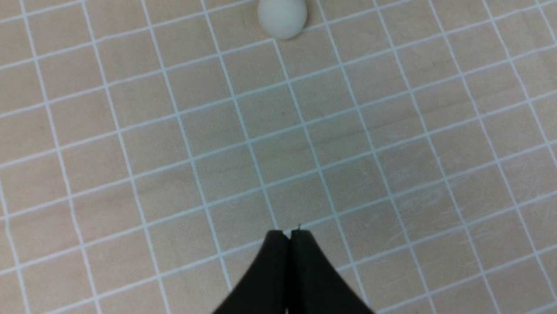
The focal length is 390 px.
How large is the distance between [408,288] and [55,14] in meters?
0.361

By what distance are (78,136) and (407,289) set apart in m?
0.283

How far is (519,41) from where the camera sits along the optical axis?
13.70 inches

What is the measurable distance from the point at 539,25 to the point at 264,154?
0.273 meters

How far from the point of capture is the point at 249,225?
306 millimetres

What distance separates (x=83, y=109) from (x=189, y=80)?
86mm

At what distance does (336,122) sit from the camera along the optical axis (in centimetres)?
32.5

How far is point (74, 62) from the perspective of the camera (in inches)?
12.62

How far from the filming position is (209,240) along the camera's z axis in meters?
0.302

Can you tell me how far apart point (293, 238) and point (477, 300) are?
26.3 cm

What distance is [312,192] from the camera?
0.313 metres

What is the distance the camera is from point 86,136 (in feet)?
1.018

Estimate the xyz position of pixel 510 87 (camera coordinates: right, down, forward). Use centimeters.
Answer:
(19.8, -6.4, 34.0)

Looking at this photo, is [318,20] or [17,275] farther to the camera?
[318,20]

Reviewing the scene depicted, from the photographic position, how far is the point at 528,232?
0.319 metres

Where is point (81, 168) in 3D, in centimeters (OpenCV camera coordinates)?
(-15.4, 0.5, 30.6)

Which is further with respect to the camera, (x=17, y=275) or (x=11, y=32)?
(x=11, y=32)

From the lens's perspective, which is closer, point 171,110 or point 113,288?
point 113,288

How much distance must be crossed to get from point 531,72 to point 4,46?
1.454 feet

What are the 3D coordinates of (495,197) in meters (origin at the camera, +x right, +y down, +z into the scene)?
(0.175, 0.029, 0.322)

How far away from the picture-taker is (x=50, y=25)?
325mm
